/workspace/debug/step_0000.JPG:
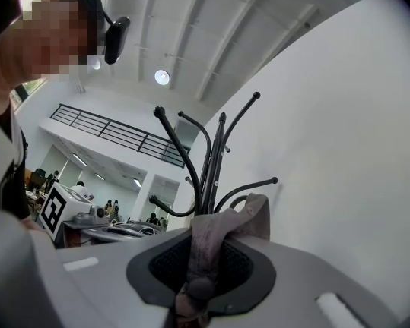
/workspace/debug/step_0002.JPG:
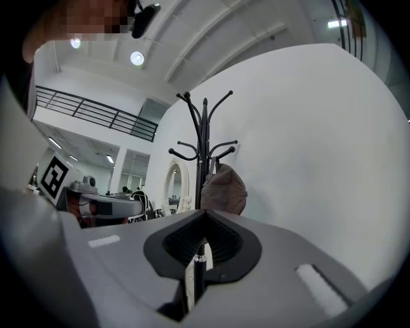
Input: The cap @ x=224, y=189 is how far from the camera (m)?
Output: approx. 0.27 meters
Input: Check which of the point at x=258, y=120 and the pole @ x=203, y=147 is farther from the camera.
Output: the point at x=258, y=120
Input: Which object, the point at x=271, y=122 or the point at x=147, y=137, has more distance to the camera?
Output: the point at x=147, y=137
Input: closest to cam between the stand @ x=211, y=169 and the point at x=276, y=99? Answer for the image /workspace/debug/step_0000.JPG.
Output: the stand @ x=211, y=169
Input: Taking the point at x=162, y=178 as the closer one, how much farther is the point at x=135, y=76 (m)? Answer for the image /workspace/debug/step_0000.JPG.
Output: approx. 0.59 meters
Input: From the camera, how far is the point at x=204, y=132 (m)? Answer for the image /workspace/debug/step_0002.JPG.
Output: approx. 0.41 meters
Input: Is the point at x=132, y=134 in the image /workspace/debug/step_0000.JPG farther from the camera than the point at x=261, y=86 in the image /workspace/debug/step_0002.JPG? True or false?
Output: true
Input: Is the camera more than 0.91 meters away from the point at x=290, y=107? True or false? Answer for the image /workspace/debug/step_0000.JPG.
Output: false
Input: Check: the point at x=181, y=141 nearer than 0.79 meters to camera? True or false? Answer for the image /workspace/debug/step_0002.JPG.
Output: false
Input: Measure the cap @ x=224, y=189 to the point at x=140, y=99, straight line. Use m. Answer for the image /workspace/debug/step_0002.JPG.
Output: approx. 4.90 meters
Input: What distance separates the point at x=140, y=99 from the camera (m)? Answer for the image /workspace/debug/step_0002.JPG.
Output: approx. 3.17 meters
